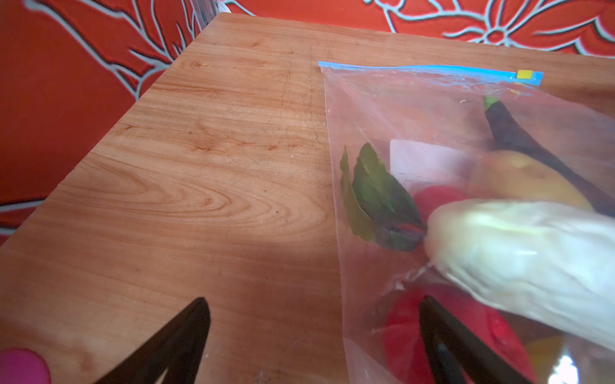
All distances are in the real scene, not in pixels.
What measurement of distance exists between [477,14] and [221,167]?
44.7 centimetres

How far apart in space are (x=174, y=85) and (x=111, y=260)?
0.207 meters

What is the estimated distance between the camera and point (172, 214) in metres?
0.184

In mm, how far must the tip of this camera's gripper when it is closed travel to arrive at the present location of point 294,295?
66

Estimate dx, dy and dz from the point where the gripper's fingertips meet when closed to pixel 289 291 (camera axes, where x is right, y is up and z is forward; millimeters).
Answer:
(-16, -21, 61)

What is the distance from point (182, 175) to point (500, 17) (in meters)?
0.504

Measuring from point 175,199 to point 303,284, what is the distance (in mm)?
133

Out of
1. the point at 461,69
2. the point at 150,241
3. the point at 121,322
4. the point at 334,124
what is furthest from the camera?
the point at 461,69

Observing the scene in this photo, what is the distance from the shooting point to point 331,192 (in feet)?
0.649

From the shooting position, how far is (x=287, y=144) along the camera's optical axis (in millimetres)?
227

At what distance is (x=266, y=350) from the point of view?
5.40 inches

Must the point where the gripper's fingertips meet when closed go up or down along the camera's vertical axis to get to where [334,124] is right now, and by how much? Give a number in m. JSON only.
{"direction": "up", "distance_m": 0.113}

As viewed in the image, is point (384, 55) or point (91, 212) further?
point (384, 55)

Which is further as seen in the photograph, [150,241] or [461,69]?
[461,69]

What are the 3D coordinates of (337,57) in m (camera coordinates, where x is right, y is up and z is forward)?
(0.036, 0.174, 0.315)

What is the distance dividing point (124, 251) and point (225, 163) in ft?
0.336

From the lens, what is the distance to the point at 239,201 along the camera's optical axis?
0.629ft

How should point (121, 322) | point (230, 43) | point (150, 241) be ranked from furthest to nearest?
point (230, 43) → point (150, 241) → point (121, 322)

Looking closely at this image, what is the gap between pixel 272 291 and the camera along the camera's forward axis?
0.509ft

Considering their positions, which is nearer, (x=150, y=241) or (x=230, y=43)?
(x=150, y=241)

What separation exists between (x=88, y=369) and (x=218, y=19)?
445 mm

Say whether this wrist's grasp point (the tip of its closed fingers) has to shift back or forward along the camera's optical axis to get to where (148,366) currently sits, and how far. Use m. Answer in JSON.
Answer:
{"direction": "back", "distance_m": 0.032}

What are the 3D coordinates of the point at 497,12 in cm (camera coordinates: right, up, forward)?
(29.1, 25.3, 33.7)

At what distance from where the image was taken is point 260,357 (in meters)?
0.135

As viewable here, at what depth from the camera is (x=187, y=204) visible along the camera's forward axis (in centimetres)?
18.9

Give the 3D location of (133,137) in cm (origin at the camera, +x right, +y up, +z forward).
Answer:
(-19.2, 4.7, 22.9)

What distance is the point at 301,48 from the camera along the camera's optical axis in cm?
32.6
